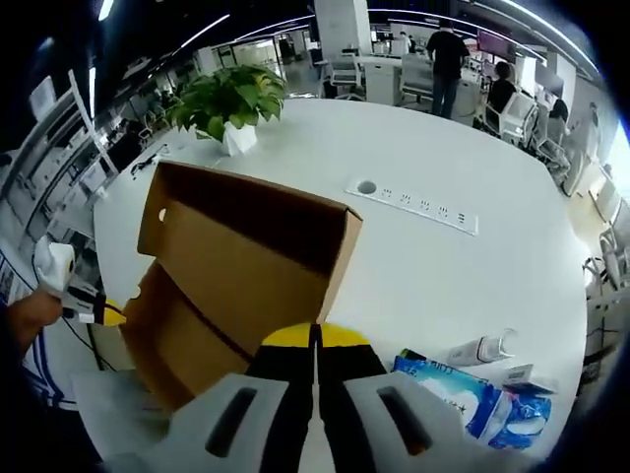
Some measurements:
[request] Tell me the distance between the camera and the spot at pixel (358, 257). Measure in m. Use a full sentence.
[reply] Relative to the camera, the spot at pixel (358, 257) sits at a depth of 0.33 m.
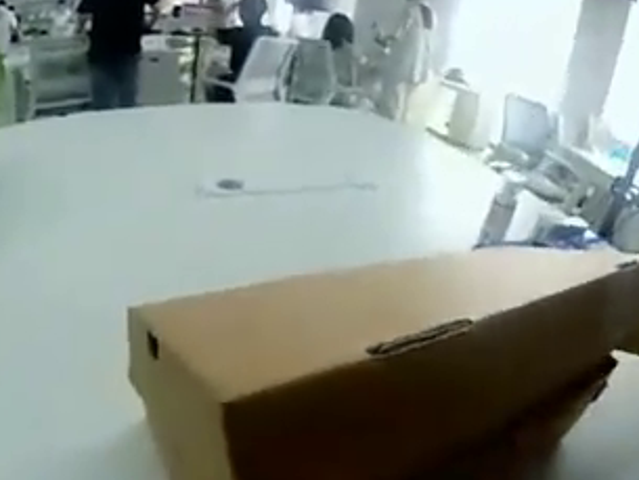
[request] Tell me the distance between the camera and the spot at pixel (248, 403). Measure in m. Use a full sentence.
[reply] Relative to the camera, the spot at pixel (248, 403) sits at a depth of 0.09 m.
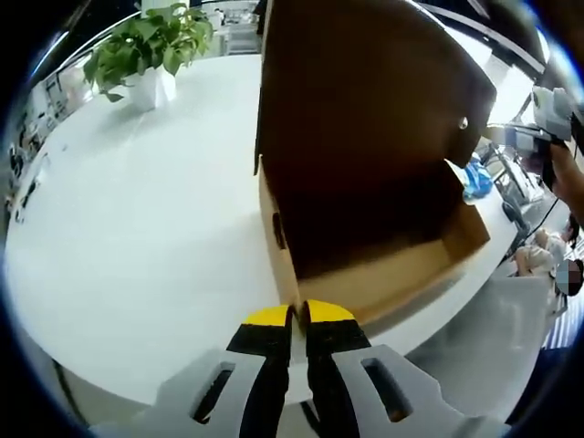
[request] Tell me the distance between the camera and the spot at pixel (180, 147). Measure in m. Use a full sentence.
[reply] Relative to the camera, the spot at pixel (180, 147) sits at a depth of 0.28 m.
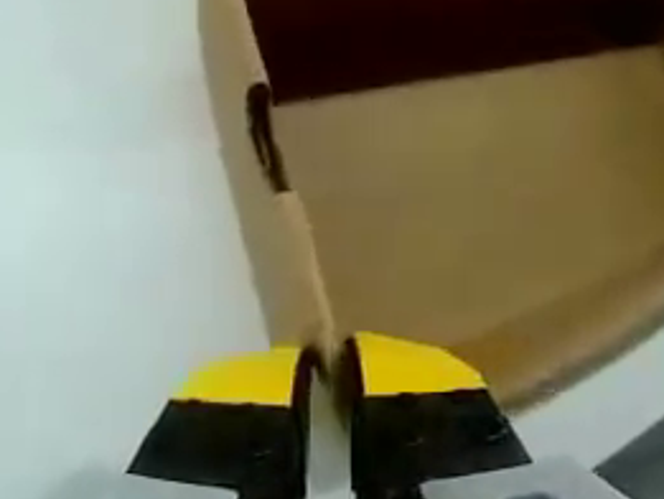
[request] Tell me the distance between the camera and the spot at pixel (329, 47). Measure in m. Use a full sentence.
[reply] Relative to the camera, the spot at pixel (329, 47) sits at a depth of 0.23 m.
